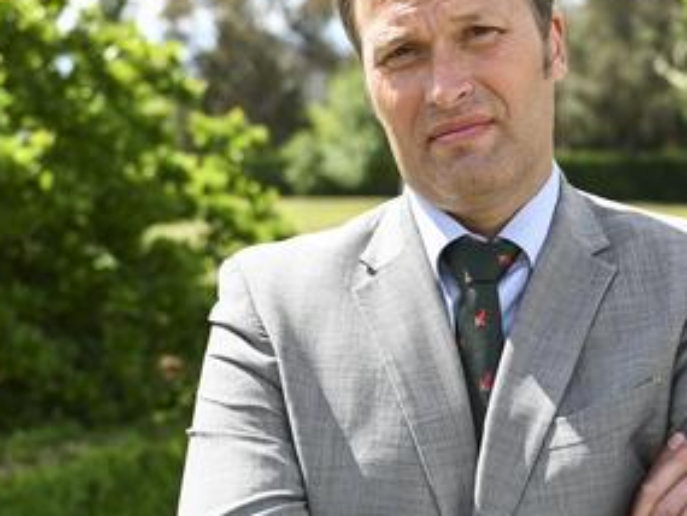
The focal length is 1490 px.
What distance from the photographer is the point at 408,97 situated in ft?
8.68

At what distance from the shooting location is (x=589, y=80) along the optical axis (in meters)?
54.3

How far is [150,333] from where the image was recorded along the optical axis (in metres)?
9.52

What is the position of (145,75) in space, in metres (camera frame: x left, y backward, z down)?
(1.23, -9.52, -1.14)

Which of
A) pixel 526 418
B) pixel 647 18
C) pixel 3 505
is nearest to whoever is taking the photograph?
pixel 526 418

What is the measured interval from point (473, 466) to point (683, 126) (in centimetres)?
5733

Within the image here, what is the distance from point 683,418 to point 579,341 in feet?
0.82

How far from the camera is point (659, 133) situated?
57.0m

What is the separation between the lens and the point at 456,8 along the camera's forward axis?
2.61 m

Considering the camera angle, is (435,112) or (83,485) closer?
(435,112)

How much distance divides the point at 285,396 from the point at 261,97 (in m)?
72.7

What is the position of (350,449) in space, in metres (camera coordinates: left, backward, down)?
(-0.01, -2.67, 0.34)

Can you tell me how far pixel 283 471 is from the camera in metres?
2.74

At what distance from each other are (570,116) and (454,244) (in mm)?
53548

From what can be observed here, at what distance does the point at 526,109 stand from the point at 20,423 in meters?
7.10

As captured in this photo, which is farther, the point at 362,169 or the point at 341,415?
the point at 362,169

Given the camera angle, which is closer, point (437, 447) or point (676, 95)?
point (437, 447)

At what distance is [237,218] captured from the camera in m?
10.0

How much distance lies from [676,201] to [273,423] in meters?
54.1

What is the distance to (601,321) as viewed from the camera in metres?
2.69

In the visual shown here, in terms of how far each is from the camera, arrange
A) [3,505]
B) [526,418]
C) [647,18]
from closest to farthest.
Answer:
[526,418] < [3,505] < [647,18]

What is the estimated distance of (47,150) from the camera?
8.80 meters

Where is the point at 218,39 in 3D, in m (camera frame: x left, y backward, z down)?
(6.14, -74.32, -10.76)
